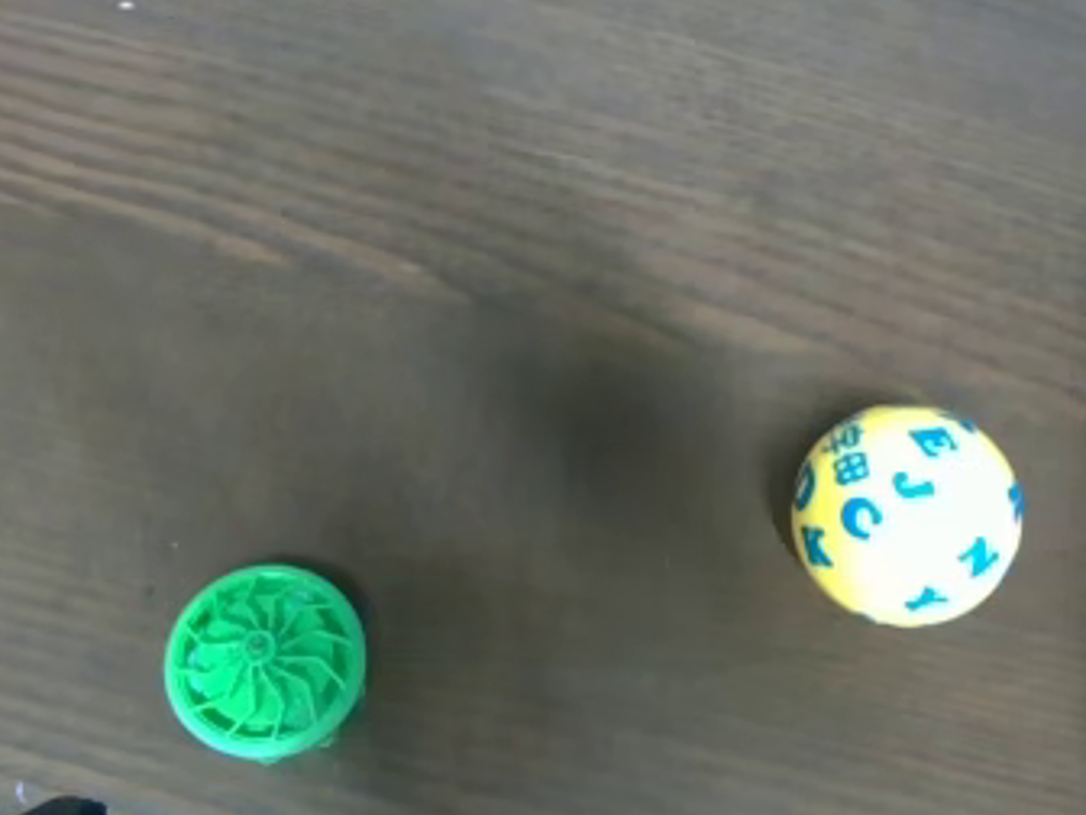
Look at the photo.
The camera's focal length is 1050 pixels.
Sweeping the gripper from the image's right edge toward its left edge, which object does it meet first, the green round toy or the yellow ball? the yellow ball
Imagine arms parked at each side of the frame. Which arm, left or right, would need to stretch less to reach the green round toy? left
